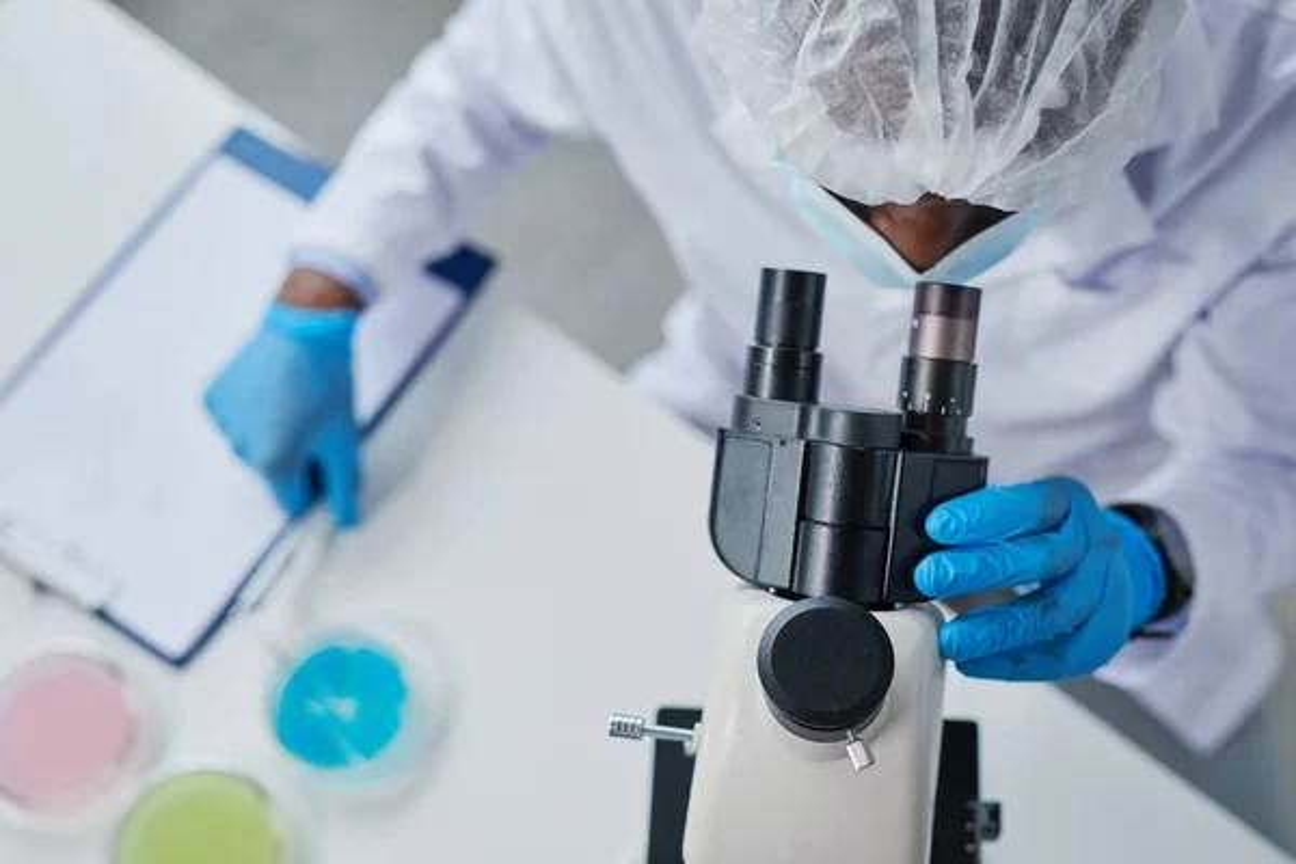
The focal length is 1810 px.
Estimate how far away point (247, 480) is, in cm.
97.8
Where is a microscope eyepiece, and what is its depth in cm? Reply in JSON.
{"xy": [940, 368], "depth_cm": 76.8}
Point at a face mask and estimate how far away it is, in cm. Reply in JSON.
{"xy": [886, 255], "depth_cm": 83.9}
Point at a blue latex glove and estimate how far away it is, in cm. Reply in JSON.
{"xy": [1046, 558], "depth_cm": 84.3}
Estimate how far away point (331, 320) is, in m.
0.989
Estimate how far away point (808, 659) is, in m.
0.680
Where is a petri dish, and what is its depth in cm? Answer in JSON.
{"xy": [357, 713], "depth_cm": 93.1}
